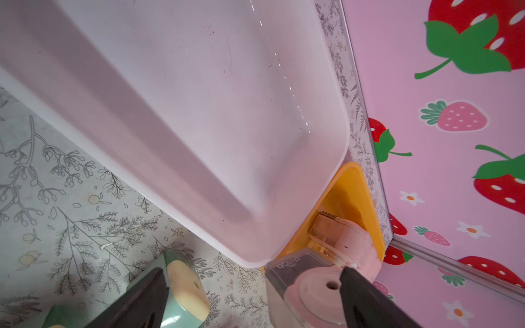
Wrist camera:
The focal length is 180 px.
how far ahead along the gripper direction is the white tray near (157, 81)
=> 6 in
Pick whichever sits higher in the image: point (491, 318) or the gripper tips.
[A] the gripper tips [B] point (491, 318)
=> A
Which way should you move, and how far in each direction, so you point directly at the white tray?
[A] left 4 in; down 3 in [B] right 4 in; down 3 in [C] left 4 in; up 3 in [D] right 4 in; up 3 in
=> C
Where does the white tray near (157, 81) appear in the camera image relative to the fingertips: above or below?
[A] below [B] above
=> B
